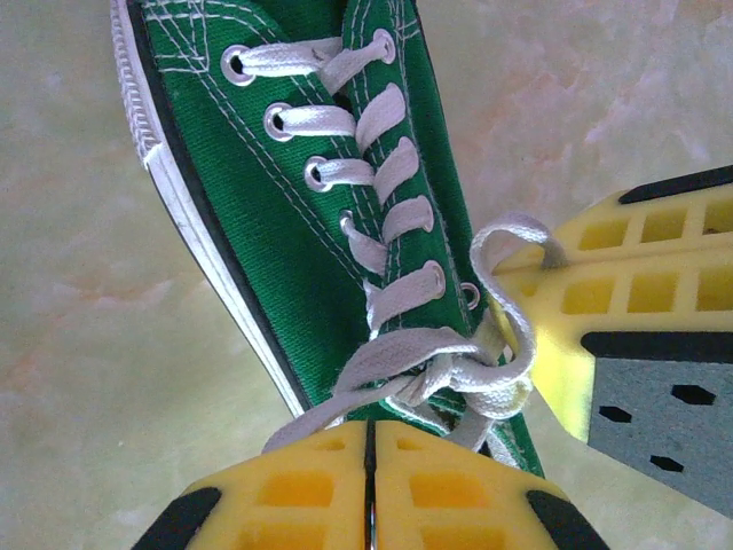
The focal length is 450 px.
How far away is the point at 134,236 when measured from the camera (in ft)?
0.44

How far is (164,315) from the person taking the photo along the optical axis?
0.444ft

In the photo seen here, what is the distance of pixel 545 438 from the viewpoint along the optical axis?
0.19 metres

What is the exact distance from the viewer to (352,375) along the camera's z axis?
0.336 feet

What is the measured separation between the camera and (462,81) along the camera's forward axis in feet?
0.60

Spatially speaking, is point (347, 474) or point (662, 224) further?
point (662, 224)

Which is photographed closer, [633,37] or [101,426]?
[101,426]

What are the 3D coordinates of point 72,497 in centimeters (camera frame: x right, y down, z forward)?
(-8.2, 6.2, 12.4)

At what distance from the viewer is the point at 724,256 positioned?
7.9cm

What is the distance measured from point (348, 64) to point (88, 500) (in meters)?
0.14

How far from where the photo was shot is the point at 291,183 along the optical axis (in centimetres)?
12.5

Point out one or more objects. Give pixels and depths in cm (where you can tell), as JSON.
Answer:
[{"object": "small green canvas low-top sneaker", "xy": [298, 265], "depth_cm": 12.3}, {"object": "long white laces", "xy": [395, 359]}]

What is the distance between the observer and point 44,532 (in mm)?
121

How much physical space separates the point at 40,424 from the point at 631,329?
0.15m

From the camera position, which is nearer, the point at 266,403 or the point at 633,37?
the point at 266,403

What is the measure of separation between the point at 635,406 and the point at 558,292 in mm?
26

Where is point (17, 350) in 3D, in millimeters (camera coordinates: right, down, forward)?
(-95, 20, 121)

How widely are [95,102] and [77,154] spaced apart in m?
0.02
